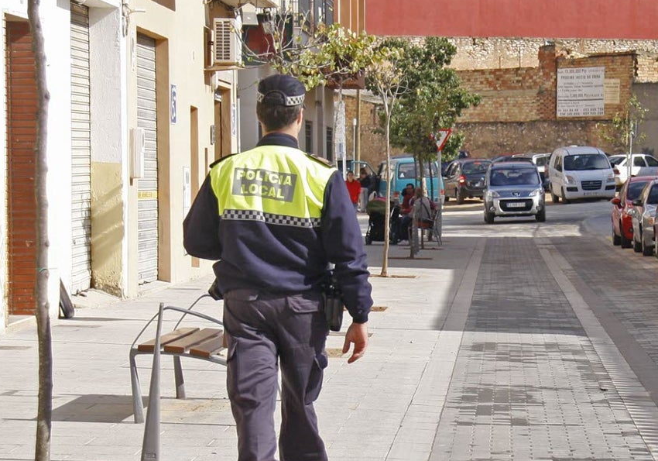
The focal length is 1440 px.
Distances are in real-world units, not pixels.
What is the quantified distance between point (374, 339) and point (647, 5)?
54002mm

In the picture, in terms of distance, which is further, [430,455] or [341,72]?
[341,72]

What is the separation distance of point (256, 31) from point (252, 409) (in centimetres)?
2157

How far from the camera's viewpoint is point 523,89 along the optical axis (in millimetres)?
63606

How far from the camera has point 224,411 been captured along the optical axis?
8.91 metres

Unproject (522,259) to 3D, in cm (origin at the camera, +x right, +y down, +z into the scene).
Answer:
(370, 55, 2767)

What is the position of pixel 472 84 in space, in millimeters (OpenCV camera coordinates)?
(6329, -6415, 63697)

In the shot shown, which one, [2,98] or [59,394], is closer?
[59,394]

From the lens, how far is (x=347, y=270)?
563 centimetres

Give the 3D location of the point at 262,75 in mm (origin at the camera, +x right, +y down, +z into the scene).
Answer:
(-1304, -3013, 28052)

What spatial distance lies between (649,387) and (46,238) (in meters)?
5.79

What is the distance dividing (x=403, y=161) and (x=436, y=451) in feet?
127

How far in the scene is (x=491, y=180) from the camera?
138 ft

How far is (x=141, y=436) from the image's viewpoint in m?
7.98

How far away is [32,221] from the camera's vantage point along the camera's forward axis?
556 inches

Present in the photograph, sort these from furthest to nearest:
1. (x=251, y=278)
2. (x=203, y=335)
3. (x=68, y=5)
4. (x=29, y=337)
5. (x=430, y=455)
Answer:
(x=68, y=5) > (x=29, y=337) > (x=203, y=335) > (x=430, y=455) > (x=251, y=278)

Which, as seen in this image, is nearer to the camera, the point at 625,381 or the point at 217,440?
the point at 217,440

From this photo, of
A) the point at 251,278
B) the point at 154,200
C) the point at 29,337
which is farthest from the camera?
the point at 154,200

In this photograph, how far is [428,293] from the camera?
19.2 m

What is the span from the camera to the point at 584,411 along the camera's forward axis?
30.0ft

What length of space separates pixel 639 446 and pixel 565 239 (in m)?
27.3

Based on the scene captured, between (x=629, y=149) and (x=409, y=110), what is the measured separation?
1125cm

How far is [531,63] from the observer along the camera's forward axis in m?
65.0
